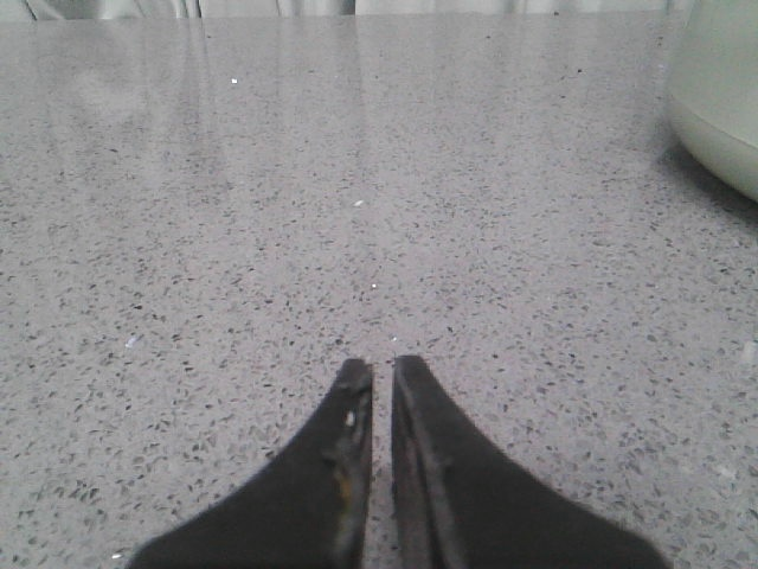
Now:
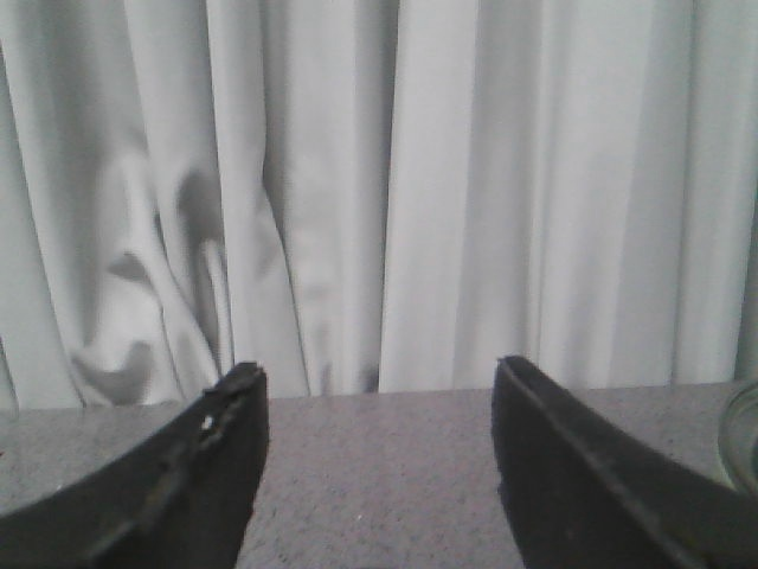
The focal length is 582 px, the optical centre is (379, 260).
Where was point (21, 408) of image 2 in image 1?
out of view
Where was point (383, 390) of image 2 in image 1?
[360, 12]
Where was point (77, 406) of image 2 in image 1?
[27, 19]
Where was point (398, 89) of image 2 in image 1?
out of view
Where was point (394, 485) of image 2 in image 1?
[371, 63]
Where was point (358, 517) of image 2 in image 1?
[333, 78]
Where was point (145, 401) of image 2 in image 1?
[100, 18]
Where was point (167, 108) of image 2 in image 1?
out of view
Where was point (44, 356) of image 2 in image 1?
out of view
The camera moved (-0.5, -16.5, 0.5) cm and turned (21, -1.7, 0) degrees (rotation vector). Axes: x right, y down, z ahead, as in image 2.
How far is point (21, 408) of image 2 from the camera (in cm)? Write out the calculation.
Match in image 1: out of view, so can't triangulate
Depth by eye: about 62.5 cm
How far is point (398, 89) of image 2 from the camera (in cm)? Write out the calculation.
Match in image 1: out of view, so can't triangulate
Depth by eye: about 56.9 cm
